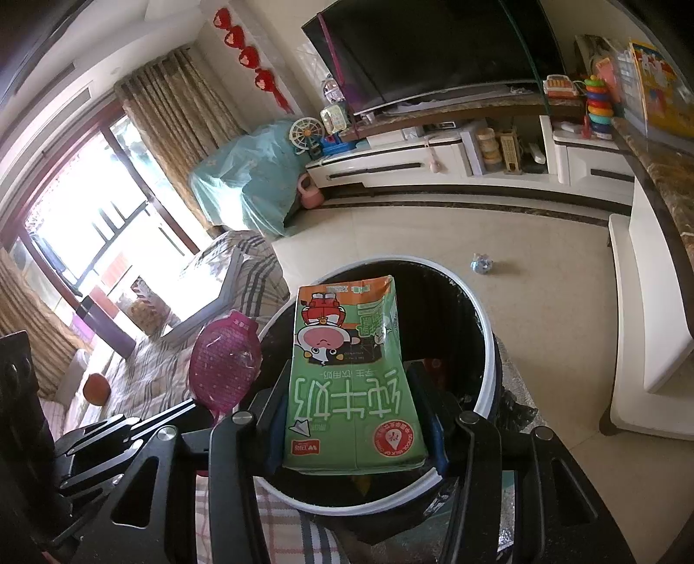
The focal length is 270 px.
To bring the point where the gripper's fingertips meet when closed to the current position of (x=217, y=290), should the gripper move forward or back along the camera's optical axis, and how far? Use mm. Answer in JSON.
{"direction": "forward", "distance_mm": 244}

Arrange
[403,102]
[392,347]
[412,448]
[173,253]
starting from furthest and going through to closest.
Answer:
[173,253], [403,102], [392,347], [412,448]

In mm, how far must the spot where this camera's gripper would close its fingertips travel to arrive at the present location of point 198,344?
87

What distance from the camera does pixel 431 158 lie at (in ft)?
3.59

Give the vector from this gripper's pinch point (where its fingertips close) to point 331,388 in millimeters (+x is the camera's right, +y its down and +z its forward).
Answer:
(-9, -4, -37)

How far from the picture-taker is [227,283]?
1.287 ft

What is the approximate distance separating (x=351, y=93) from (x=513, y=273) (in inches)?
51.18

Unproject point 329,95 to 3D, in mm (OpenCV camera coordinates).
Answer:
(-161, -1399, 1448)

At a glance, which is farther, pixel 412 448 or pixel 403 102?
pixel 403 102

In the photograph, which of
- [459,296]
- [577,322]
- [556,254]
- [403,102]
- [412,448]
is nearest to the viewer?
[412,448]

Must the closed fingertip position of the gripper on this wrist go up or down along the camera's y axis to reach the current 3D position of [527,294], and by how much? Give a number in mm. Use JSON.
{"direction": "up", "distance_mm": 47}

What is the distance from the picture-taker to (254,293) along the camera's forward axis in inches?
14.65

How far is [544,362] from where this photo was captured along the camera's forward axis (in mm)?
525

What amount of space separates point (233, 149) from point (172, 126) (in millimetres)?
798

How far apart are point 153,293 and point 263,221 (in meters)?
1.34

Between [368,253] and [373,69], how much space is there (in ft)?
3.34

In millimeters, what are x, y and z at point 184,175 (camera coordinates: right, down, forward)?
(-1590, -1160, 1953)

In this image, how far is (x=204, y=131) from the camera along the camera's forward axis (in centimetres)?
195.3

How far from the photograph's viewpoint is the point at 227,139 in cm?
215.9

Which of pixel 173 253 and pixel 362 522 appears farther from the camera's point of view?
pixel 173 253

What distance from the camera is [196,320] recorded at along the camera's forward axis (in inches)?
14.53

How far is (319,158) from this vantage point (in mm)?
1698

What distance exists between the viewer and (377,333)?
0.11 meters

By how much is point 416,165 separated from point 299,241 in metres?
0.85

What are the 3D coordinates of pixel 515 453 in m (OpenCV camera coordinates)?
(0.050, 0.047, 0.060)

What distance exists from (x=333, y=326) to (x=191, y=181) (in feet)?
8.47

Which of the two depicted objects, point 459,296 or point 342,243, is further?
point 342,243
